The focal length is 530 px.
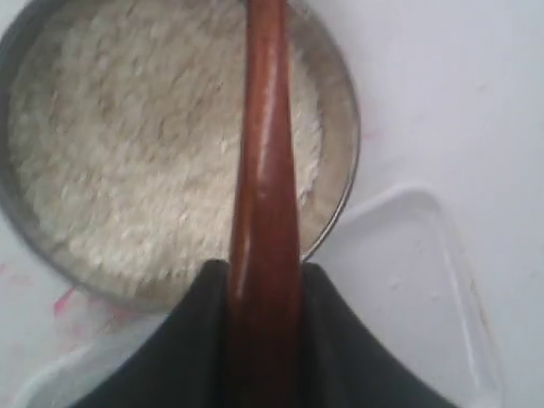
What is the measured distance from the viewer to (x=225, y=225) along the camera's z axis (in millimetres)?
226

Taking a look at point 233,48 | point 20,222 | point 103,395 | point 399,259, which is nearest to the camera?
point 103,395

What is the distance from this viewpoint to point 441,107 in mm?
322

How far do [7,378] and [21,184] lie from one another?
10.4cm

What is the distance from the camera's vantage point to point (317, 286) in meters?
0.104

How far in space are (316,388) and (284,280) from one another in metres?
0.027

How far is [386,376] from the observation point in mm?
77

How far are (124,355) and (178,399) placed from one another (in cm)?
20.4

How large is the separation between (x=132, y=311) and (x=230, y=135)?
101 millimetres

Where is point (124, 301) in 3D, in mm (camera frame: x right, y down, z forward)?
(-55, 36, 202)

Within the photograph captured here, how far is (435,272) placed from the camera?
33.3 centimetres

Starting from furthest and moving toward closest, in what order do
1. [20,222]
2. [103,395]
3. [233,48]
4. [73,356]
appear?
[73,356], [233,48], [20,222], [103,395]

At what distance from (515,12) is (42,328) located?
32.6 cm

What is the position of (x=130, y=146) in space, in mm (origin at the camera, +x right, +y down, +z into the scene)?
(-55, -22, 207)

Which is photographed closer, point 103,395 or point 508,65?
point 103,395

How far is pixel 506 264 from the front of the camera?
1.173ft

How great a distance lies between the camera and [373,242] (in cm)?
31.2

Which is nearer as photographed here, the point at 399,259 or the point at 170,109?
the point at 170,109

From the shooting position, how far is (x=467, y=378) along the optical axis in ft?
1.163

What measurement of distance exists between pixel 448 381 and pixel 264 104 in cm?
30.3

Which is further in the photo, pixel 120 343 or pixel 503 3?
pixel 503 3

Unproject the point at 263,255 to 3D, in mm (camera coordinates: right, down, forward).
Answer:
(-2, 9, 99)

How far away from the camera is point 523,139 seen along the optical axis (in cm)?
35.3
